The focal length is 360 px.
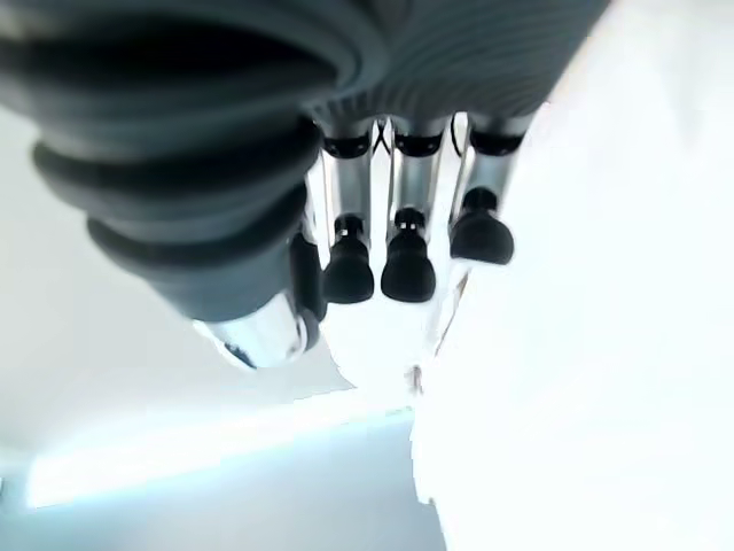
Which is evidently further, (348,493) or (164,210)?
(348,493)

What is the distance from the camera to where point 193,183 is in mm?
58

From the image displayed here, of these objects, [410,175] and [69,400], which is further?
[69,400]

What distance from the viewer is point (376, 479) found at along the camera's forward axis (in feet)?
4.242

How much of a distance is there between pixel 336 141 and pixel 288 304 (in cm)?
5.8

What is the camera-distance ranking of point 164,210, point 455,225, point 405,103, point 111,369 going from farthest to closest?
point 111,369, point 455,225, point 405,103, point 164,210

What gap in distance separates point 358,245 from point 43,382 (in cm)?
140.4

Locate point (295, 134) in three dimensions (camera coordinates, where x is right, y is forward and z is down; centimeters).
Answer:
(-0.9, 6.3, -2.7)

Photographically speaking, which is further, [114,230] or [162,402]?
[162,402]

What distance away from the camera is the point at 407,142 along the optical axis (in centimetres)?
12.5

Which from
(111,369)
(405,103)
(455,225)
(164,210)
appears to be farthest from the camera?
(111,369)

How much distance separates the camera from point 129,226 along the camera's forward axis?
6.3 cm

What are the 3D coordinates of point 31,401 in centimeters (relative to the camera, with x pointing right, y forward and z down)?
(-103.1, 117.1, 35.0)

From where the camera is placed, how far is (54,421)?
1.247 meters

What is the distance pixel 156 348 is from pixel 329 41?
122.3 cm

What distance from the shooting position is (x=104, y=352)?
108.8 cm

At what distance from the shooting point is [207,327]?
0.093 metres

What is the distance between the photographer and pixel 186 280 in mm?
73

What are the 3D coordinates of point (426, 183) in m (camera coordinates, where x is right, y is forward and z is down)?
(0.028, 0.133, -0.040)

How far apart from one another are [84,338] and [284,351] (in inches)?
46.78

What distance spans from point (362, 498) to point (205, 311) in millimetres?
1370

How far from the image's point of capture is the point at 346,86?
6.6 centimetres

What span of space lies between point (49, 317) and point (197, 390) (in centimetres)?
48.9
